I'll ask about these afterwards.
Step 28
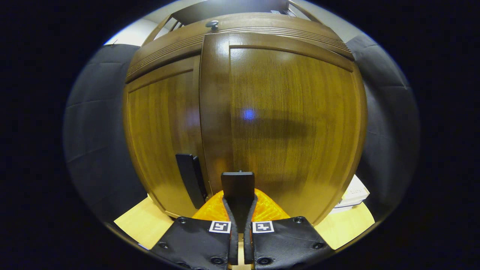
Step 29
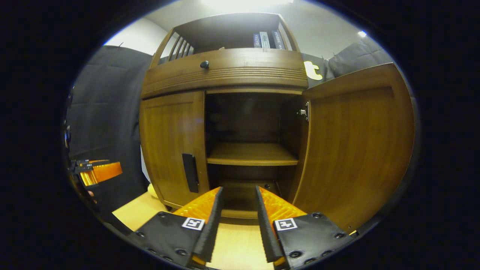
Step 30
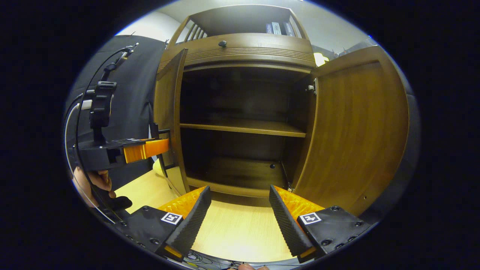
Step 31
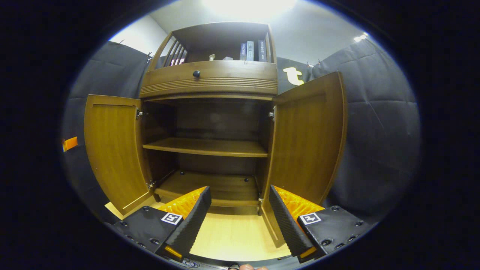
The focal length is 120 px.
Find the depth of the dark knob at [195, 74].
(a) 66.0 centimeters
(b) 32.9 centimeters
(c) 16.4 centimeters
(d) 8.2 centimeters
b

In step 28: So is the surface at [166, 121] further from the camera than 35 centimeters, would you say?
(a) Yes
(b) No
b

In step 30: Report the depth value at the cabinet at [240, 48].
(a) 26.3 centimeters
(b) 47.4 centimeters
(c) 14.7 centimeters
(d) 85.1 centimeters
a

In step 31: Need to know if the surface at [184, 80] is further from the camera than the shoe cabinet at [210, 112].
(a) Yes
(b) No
b

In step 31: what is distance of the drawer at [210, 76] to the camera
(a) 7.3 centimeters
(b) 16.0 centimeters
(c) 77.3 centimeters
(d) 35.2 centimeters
d

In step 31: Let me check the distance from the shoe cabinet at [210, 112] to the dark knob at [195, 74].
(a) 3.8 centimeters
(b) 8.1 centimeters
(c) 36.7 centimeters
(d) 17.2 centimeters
c

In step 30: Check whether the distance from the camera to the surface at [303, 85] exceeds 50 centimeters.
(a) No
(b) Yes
a

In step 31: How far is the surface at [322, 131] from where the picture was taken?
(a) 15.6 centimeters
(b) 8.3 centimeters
a

